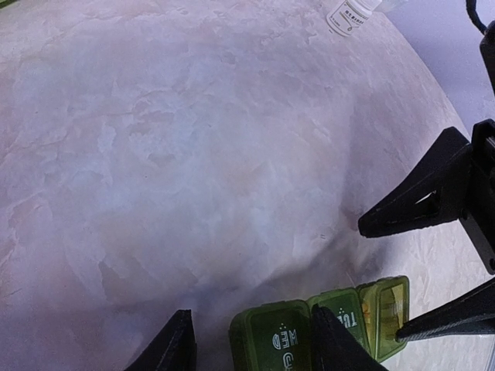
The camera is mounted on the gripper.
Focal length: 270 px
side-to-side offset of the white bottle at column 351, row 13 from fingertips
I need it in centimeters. Taken left-right from the claw, the white bottle at column 351, row 13 is located 10.2 cm right.
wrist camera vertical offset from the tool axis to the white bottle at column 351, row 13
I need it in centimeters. Looking through the wrist camera, the vertical separation between the gripper's forward line and the white bottle at column 351, row 13 is 14.4 cm up.
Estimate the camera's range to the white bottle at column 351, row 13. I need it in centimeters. Seen from the camera, the white bottle at column 351, row 13 lies at a depth of 22.1 cm.
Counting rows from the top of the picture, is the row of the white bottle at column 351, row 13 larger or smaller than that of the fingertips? The row number is smaller for the white bottle at column 351, row 13.
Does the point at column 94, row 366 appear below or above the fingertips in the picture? In the picture, the point at column 94, row 366 is below the fingertips.
